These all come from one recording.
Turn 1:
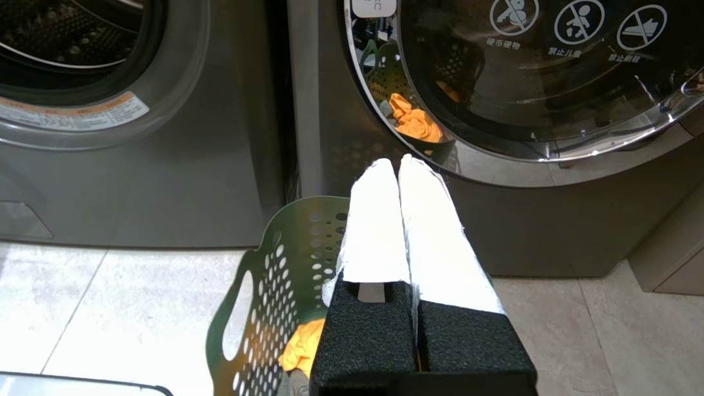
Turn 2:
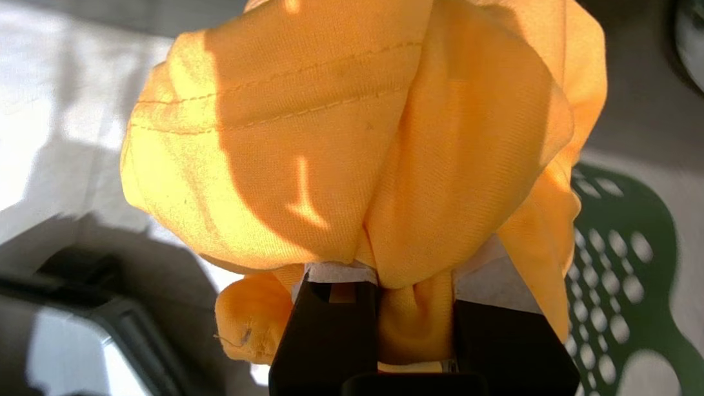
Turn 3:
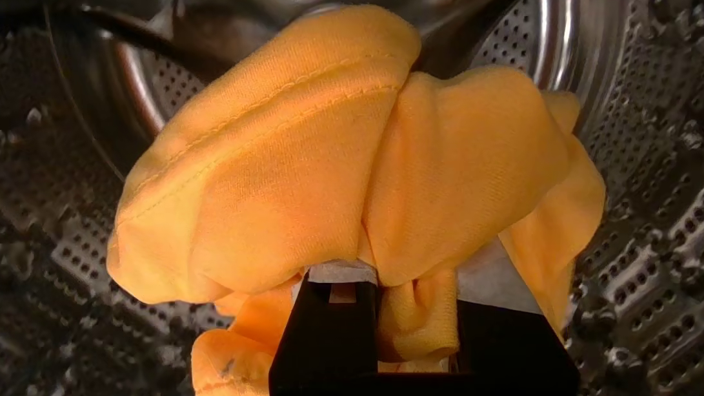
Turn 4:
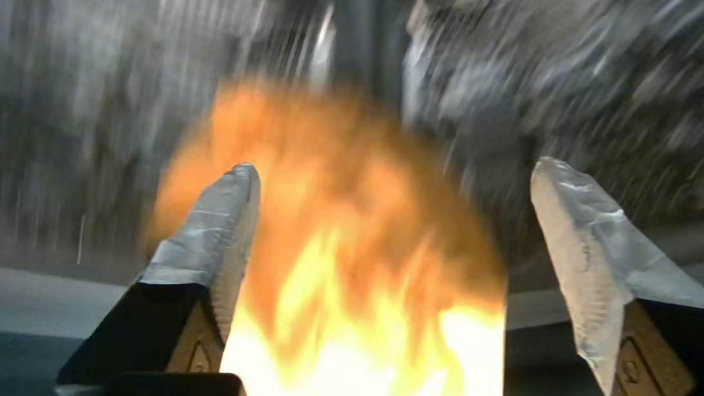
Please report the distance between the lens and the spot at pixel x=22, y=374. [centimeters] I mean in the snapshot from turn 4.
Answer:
18.2 centimeters.
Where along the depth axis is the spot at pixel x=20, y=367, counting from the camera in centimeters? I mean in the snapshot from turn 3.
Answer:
31.8 centimeters.
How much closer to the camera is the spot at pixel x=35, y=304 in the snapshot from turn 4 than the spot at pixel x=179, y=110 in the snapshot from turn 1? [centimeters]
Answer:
40.9 centimeters.
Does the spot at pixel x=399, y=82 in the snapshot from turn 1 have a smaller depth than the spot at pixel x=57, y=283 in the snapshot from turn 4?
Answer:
No.
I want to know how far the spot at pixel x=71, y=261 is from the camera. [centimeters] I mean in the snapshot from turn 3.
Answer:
39.3 centimeters.
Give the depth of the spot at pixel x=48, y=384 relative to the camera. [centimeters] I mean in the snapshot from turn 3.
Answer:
32.7 centimeters.
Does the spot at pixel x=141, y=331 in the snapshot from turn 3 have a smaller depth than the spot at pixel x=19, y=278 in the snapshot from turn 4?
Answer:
No.
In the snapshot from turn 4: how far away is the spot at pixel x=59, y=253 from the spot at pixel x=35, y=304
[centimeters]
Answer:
3.7 centimeters.
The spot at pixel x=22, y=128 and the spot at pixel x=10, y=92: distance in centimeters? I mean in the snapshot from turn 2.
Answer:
5.7 centimeters.
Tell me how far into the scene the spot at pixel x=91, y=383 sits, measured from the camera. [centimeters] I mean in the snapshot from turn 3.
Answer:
35.1 centimeters.
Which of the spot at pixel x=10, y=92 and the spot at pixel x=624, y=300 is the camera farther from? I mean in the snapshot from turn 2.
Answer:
The spot at pixel x=10, y=92.
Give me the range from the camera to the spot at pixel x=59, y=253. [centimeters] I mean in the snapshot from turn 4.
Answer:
23.2 centimeters.
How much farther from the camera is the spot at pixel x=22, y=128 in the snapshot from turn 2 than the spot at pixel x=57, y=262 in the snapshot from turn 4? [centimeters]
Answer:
39.5 centimeters.
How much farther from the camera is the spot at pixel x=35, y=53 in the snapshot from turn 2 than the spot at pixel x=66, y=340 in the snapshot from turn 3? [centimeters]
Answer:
26.8 centimeters.
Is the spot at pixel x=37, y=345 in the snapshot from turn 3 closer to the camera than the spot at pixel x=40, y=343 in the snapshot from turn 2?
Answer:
Yes.
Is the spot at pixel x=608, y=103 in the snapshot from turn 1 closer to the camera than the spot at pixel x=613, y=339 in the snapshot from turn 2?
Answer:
No.
